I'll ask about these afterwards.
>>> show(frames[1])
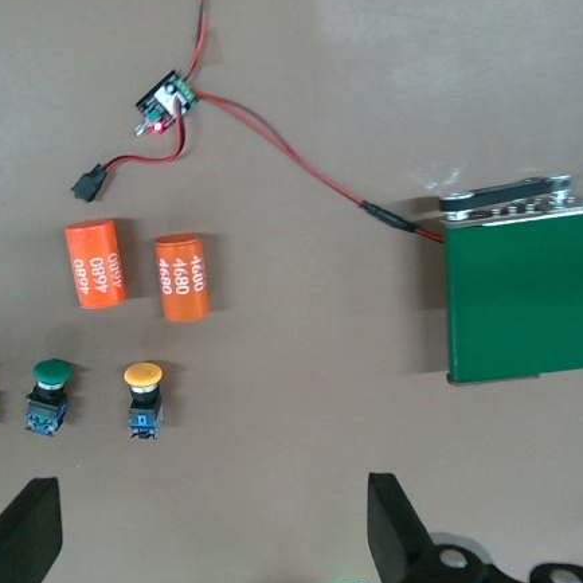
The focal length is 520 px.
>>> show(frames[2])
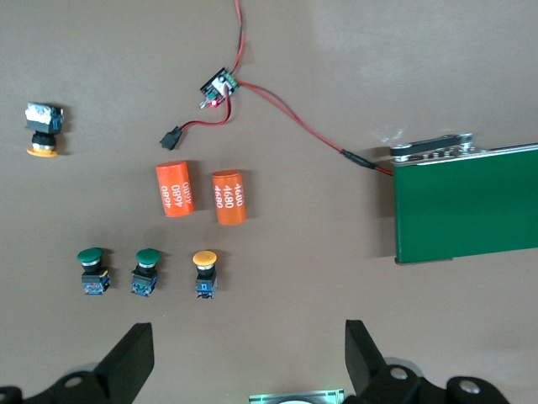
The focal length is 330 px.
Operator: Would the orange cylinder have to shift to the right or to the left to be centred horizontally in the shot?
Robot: right
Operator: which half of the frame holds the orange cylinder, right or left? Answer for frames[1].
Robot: left
